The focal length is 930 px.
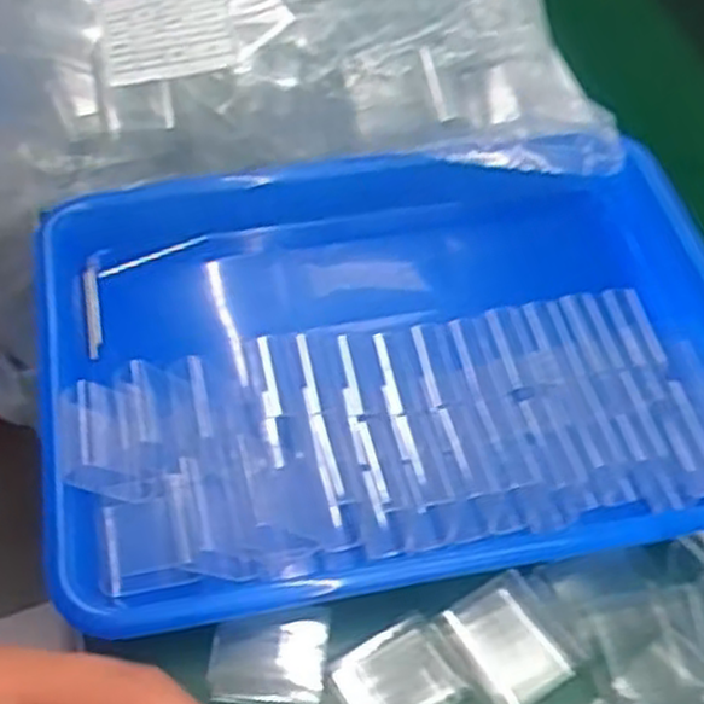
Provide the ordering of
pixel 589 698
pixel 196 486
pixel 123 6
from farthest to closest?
pixel 123 6, pixel 196 486, pixel 589 698

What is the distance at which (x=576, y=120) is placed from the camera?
52.0 centimetres

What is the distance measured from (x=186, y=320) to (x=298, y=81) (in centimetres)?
13.8

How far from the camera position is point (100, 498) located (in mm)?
396

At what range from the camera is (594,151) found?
0.507m

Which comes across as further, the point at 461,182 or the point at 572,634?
the point at 461,182

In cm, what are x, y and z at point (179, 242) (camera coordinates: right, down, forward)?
(-9.2, -5.8, 49.9)

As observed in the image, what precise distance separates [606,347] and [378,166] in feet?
0.508

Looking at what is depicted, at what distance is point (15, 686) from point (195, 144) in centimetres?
33.3

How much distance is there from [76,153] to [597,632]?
35.2 cm

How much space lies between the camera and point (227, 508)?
419mm

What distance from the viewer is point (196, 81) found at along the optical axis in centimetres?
49.1

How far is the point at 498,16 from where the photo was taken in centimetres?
53.8

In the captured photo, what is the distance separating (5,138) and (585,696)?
0.401 meters

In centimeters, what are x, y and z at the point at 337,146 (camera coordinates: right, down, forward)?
(-0.8, -11.3, 53.2)

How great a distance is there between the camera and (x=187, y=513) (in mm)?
416

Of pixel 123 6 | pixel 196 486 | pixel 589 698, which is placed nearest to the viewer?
pixel 589 698

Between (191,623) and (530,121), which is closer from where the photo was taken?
(191,623)

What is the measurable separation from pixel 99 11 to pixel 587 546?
1.185ft

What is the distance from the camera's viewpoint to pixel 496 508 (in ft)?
1.298

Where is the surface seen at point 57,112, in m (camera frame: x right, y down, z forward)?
(-0.159, -0.128, 0.511)

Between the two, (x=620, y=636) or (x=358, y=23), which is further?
(x=358, y=23)

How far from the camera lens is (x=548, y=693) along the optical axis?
35.4 centimetres
